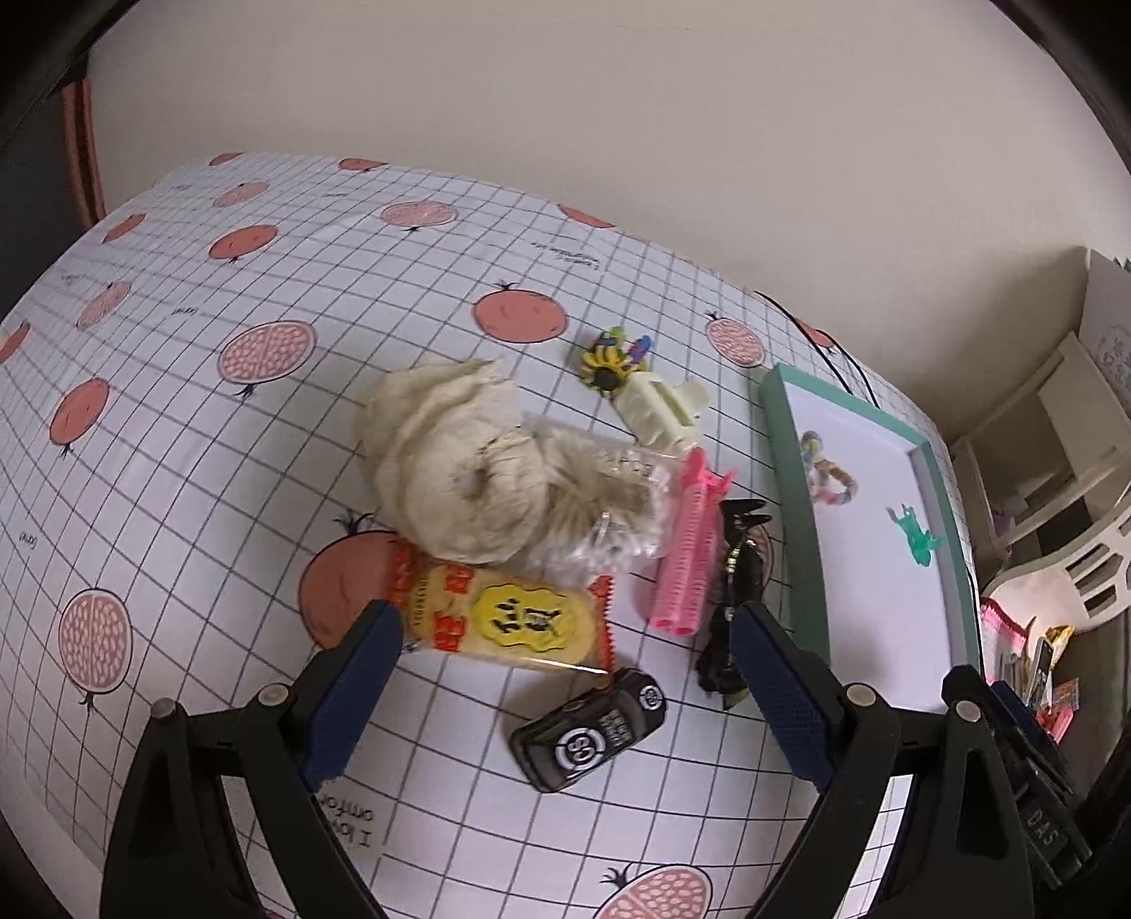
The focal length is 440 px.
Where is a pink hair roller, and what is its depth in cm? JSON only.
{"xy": [690, 543], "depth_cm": 20.6}
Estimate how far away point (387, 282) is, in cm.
27.4
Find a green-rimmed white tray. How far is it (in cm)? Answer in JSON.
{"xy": [784, 482], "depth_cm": 27.1}
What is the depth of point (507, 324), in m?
0.280
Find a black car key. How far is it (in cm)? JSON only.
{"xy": [590, 726], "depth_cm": 15.4}
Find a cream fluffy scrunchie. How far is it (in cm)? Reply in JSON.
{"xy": [454, 460], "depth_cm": 18.3}
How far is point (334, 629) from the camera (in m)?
0.162
